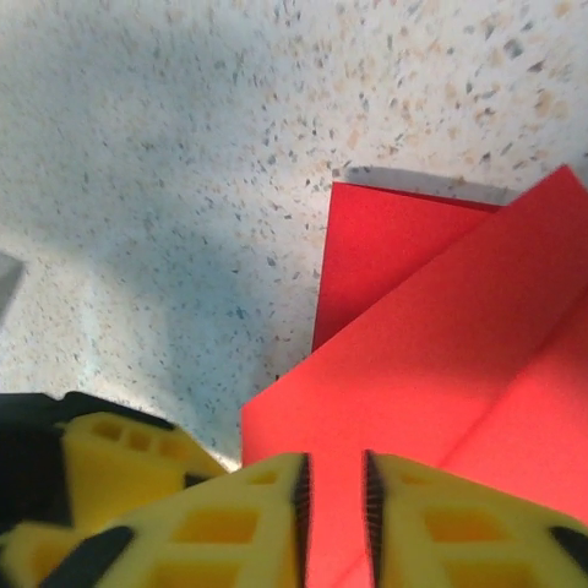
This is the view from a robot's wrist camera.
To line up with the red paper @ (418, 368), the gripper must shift right.
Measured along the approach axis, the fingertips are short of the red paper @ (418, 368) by 3.0 centimeters.
